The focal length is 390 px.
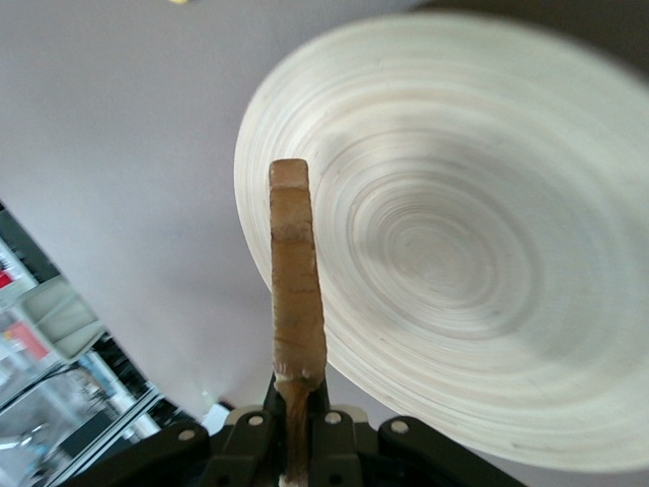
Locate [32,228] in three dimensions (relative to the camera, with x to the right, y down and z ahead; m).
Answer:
(-0.775, -0.043, 1.024)

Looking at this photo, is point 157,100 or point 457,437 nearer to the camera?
point 457,437

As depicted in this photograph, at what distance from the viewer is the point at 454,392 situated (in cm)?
30.7

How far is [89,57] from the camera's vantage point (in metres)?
0.39

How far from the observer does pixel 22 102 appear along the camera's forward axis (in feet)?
1.85

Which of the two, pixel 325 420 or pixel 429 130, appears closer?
pixel 325 420

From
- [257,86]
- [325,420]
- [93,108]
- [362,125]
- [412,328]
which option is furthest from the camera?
[93,108]

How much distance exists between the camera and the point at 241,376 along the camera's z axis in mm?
665

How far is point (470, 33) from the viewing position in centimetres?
14.7

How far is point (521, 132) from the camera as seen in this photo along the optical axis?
0.540ft

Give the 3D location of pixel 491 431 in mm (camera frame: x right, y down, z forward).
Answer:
(124, 140, 293)

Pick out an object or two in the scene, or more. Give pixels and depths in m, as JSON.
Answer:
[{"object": "toast", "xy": [294, 284], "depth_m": 0.151}, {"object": "grooved plate", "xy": [456, 254], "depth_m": 0.233}]

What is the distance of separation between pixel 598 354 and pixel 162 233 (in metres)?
0.49

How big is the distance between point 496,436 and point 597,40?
262 mm

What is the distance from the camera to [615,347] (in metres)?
0.20

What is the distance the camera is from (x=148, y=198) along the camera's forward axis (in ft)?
1.60

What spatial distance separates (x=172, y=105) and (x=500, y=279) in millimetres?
302

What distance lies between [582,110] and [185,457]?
173 mm
